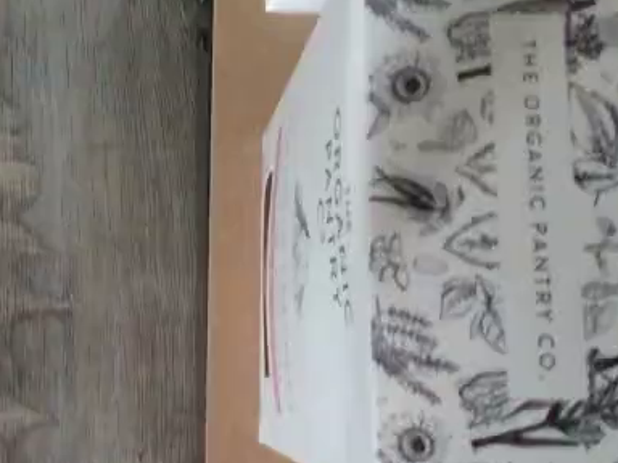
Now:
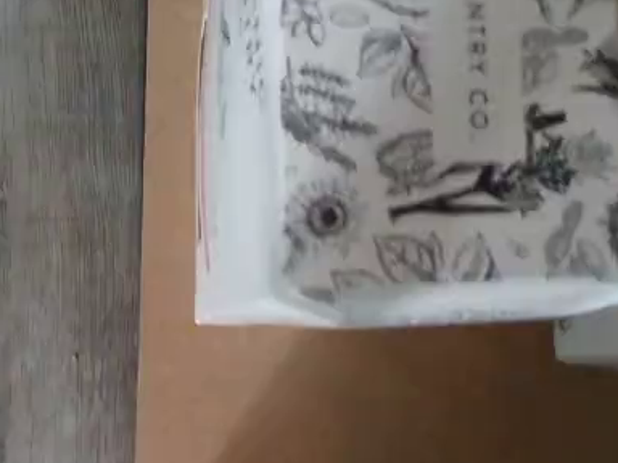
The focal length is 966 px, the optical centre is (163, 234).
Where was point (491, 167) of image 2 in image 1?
[559, 405]
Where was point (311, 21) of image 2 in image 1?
[397, 268]
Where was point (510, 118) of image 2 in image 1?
[574, 361]
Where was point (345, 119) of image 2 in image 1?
[429, 357]
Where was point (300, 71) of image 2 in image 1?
[388, 312]
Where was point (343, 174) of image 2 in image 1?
[429, 406]
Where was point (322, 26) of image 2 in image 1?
[406, 273]
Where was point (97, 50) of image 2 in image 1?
[157, 167]
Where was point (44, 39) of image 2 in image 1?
[107, 157]
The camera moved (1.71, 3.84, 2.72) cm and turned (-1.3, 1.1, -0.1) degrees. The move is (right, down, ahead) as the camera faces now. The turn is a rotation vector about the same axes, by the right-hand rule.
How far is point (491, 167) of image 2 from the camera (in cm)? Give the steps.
Same point in image 1: (559, 405)
Lens distortion: small
Without the rotation = (559, 405) rotated by (1.3, -1.1, 0.1) degrees = (536, 382)
Shift in y = 382 − 167 = 215 px
Pixels from centre = 382 − 234 = 148 px
Depth = (focal length × move down − pixels from centre × move ahead) / shift = (966 × 3.84 − 148 × 2.72) / 215 = (3709.44 − 402.56) / 215 = 3306.88 / 215 = 15.4 cm
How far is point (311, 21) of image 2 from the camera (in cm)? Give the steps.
Same point in image 1: (397, 268)
Lens distortion: small
Without the rotation = (397, 268) rotated by (1.3, -1.1, 0.1) degrees = (377, 246)
Shift in y = 246 − 21 = 225 px
Pixels from centre = 246 − 234 = 12 px
Depth = (focal length × move down − pixels from centre × move ahead) / shift = (966 × 3.84 − 12 × 2.72) / 225 = (3709.44 − 32.64) / 225 = 3676.8 / 225 = 16.3 cm
